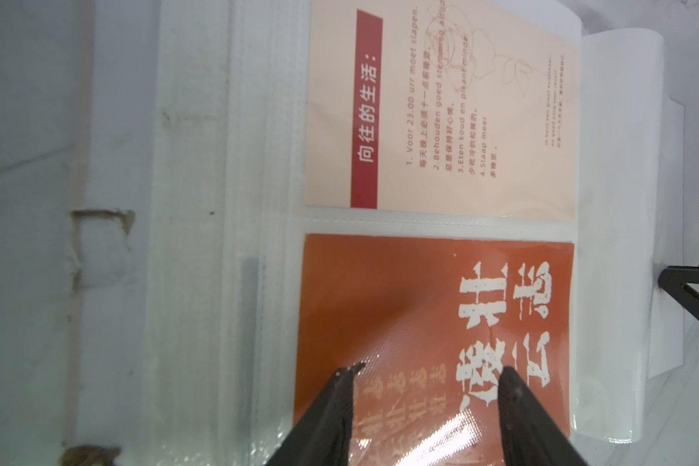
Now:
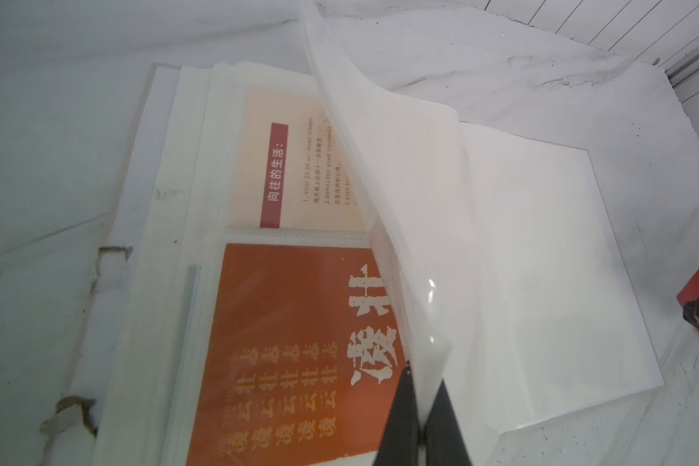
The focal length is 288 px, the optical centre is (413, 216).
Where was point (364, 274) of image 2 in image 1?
[477, 274]
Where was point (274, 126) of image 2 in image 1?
[362, 18]
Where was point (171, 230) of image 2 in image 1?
[200, 192]
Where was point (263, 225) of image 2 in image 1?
[354, 203]
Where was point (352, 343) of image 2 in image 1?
[462, 363]
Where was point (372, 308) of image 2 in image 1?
[482, 318]
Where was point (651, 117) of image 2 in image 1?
out of view
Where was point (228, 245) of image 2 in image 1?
[309, 237]
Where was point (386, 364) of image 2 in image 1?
[493, 384]
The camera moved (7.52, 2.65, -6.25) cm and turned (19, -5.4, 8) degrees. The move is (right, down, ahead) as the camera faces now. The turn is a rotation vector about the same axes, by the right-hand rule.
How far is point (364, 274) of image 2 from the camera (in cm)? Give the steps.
Same point in image 1: (477, 274)
Lens distortion: small
Without the rotation = (477, 274) rotated by (-19, 5.4, -8) degrees = (533, 374)
Disparity in x = 533 − 364 = 169 px
Pixels from centre = 533 − 413 = 120 px
Depth = (focal length × move right − pixels from centre × move ahead) / disparity = (288 × 7.52 − 120 × (-6.25)) / 169 = (2165.76 − (-750)) / 169 = 2915.76 / 169 = 17.3 cm
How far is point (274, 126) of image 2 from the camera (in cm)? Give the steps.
Same point in image 1: (362, 18)
Lens distortion: small, but non-square pixels can throw off triangulation
Estimated depth ≈ 19.0 cm
